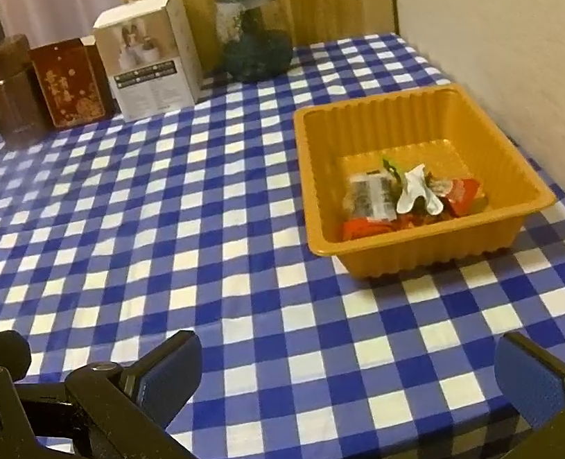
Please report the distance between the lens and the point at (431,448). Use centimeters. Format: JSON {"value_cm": 34}
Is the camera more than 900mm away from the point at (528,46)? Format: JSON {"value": false}
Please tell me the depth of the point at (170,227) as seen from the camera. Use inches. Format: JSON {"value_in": 24}
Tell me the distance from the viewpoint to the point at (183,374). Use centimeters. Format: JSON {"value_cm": 12}
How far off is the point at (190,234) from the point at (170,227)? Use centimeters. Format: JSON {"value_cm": 3}
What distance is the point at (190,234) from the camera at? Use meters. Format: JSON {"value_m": 0.58}
